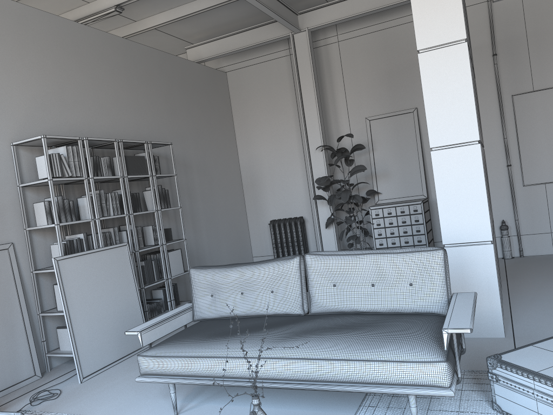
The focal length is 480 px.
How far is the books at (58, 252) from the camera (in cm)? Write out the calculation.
Edge pixels: (51, 252), (69, 248)
Physical size ~ 18.2 cm
Size in pixels = sqrt((69 - 51)**2 + (252 - 248)**2) = 18 px
Depth = focal length * physical size / size in pixels = 480 * 18.2 / 18 = 485.3 cm
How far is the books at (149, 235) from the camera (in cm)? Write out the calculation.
Edge pixels: (148, 225), (151, 245)
Physical size ~ 24.8 cm
Size in pixels = sqrt((151 - 148)**2 + (245 - 225)**2) = 20 px
Depth = focal length * physical size / size in pixels = 480 * 24.8 / 20 = 595.2 cm
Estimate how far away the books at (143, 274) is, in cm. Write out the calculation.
Edge pixels: (142, 264), (145, 284)
Physical size ~ 23.5 cm
Size in pixels = sqrt((145 - 142)**2 + (284 - 264)**2) = 20 px
Depth = focal length * physical size / size in pixels = 480 * 23.5 / 20 = 564.0 cm
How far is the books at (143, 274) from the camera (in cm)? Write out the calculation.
Edge pixels: (140, 262), (145, 285)
Physical size ~ 26.5 cm
Size in pixels = sqrt((145 - 140)**2 + (285 - 262)**2) = 24 px
Depth = focal length * physical size / size in pixels = 480 * 26.5 / 24 = 530.0 cm
